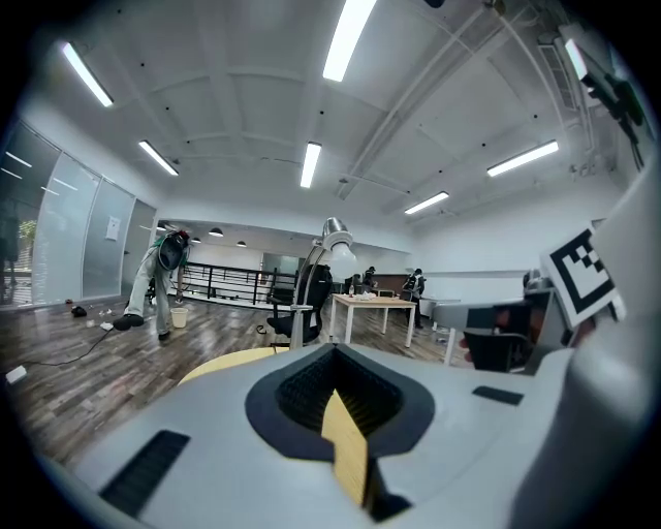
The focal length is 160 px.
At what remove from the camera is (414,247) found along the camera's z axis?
194.33 inches

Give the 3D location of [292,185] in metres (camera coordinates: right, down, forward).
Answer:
(-1.132, -2.253, 4.025)

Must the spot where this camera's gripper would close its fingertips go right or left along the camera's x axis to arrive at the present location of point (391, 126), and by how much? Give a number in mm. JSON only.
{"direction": "right", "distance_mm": 972}

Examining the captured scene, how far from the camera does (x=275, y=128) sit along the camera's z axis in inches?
92.24

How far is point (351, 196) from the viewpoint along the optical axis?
4339mm

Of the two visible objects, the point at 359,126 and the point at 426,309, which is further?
the point at 426,309

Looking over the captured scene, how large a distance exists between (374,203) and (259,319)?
4.364 meters

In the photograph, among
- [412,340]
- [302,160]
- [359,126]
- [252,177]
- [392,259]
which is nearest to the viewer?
[359,126]

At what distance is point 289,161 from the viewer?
245.6cm

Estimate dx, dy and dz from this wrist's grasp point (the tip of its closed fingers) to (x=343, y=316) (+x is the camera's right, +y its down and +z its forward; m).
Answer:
(0.275, 1.358, 4.040)

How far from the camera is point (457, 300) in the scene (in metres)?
3.316

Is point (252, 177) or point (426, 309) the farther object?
point (426, 309)

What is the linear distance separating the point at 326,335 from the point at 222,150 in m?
4.730

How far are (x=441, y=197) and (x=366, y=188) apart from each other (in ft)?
6.349

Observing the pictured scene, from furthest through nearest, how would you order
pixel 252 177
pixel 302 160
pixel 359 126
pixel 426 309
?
pixel 426 309
pixel 252 177
pixel 302 160
pixel 359 126

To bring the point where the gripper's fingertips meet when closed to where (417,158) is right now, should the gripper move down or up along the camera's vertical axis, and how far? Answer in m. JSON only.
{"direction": "up", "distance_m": 2.172}

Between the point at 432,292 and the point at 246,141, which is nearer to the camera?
the point at 246,141

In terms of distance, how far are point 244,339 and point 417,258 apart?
5135 mm

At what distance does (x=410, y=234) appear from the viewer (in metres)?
4.977

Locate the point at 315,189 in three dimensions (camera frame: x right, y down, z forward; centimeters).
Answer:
(-50.4, -218.2, 419.5)

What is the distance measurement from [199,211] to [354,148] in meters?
4.246

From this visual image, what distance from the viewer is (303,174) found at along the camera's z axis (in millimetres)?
2538

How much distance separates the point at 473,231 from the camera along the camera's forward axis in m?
3.094

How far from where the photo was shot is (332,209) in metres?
4.320

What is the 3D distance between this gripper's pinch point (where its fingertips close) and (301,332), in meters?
0.265

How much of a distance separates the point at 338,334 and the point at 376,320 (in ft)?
5.112

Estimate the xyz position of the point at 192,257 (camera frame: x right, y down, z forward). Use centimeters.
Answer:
(-586.7, -32.0, 520.6)
